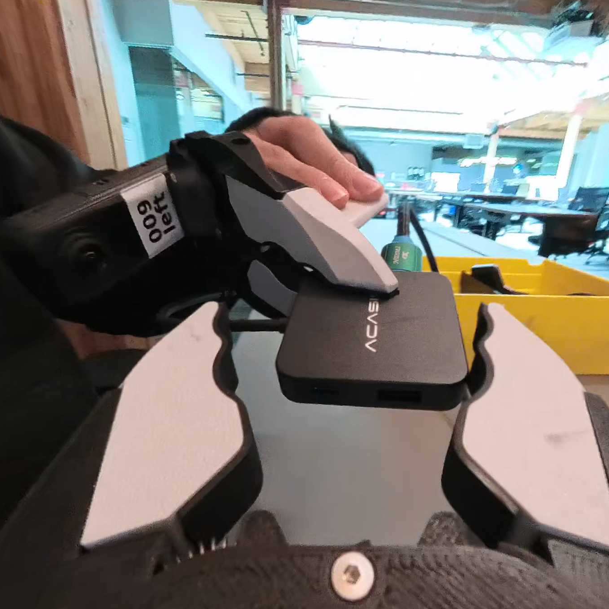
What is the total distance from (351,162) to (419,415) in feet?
0.810

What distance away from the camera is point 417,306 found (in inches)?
5.02

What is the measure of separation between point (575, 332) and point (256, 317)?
0.454 metres

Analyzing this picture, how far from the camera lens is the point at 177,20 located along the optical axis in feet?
15.375

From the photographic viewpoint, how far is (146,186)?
0.686ft

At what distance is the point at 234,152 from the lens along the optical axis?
158 mm

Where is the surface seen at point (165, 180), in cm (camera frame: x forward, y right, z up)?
(21.9, -7.4, 6.8)

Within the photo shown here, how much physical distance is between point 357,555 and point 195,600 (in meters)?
0.022

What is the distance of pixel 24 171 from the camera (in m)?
0.346

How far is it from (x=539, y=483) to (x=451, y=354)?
53mm

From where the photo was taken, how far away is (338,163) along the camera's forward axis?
180mm

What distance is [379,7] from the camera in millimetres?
4477

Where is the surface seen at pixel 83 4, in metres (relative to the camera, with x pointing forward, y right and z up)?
(0.761, -0.393, 0.548)

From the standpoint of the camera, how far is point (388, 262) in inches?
6.25

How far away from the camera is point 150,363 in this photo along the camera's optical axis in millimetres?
99

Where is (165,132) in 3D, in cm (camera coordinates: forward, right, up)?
(503.7, -170.2, 216.5)
